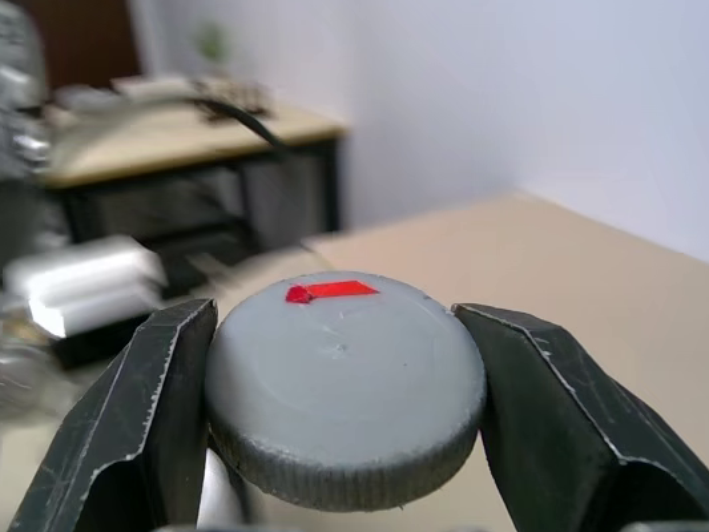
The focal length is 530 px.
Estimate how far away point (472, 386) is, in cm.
8.2
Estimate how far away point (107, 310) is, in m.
0.190
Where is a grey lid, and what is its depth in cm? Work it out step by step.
Location: (346, 399)
Edges: (206, 391), (484, 391)
Size in pixels = 484 - 206 = 278 px
Physical size ≈ 4.3 cm
Depth = focal length × physical size / size in pixels = 530 × 4.3 / 278 = 8.2 cm
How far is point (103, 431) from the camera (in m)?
0.062
